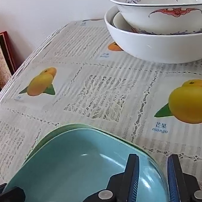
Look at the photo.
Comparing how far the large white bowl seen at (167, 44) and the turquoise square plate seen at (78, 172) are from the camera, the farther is the large white bowl.
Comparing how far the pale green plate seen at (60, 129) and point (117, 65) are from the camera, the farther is point (117, 65).
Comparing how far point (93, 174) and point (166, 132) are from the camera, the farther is point (166, 132).
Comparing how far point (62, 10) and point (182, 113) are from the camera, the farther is point (62, 10).
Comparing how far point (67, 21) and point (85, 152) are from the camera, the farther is point (67, 21).
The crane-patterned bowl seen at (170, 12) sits 180 millimetres from the camera.
